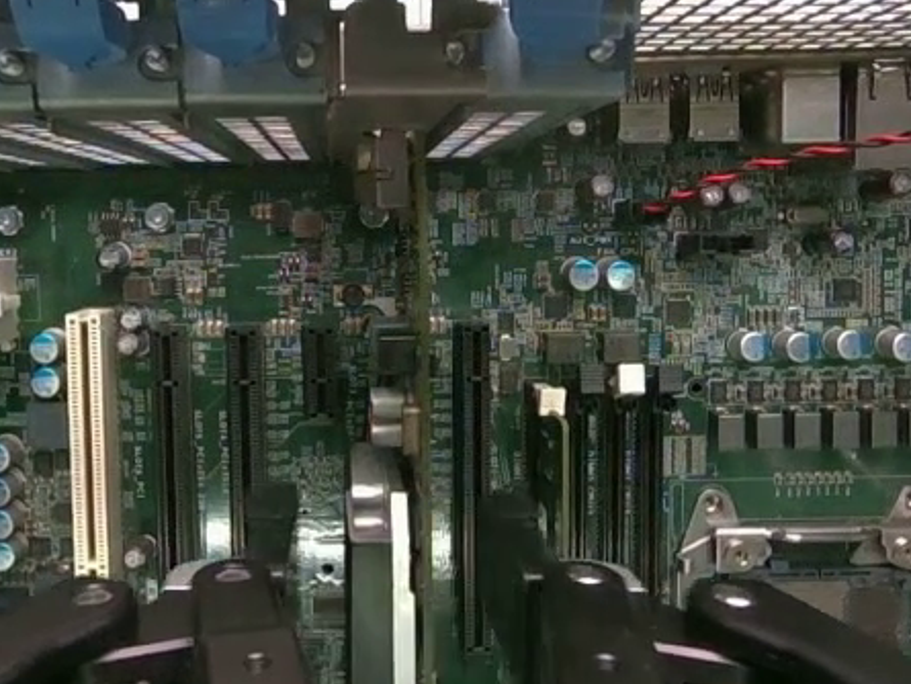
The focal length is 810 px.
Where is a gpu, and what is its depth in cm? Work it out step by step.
Location: (389, 580)
Endpoints: (346, 585), (410, 585)
Span in the image = 410 - 346 = 64 px
Actual span ≈ 1.2 cm
Distance from the camera = focal length * actual span / span in the image = 810 * 1.2 / 64 = 15.2 cm
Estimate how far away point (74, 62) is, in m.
0.10
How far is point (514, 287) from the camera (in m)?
0.22
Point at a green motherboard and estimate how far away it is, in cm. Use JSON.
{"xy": [756, 437], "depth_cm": 21.5}
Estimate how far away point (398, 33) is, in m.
0.11
